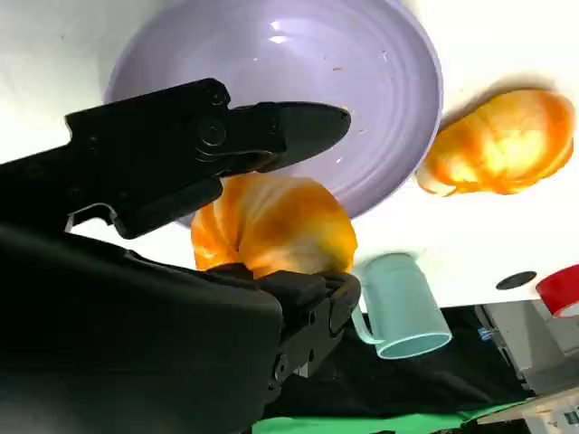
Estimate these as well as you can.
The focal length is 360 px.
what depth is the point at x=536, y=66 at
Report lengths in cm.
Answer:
22.5 cm
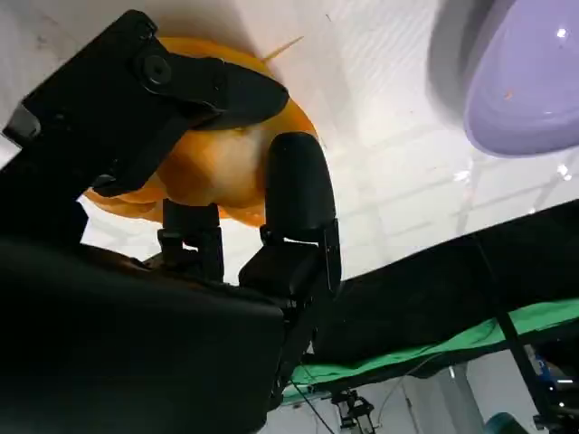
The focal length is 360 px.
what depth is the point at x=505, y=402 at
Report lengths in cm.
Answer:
115.7 cm
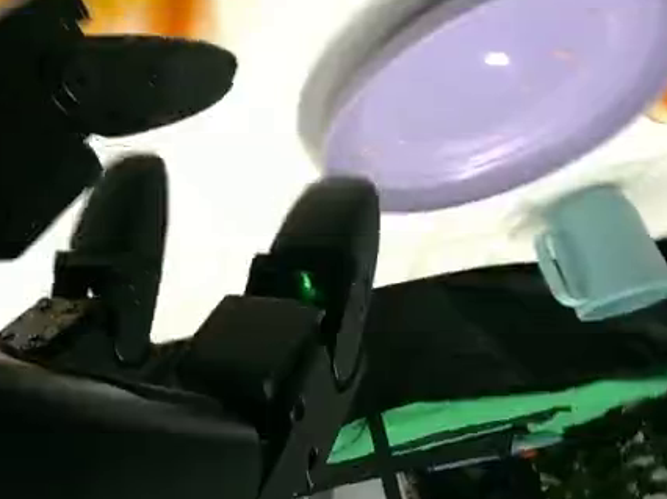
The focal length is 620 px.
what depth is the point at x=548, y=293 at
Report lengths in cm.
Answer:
103.5 cm
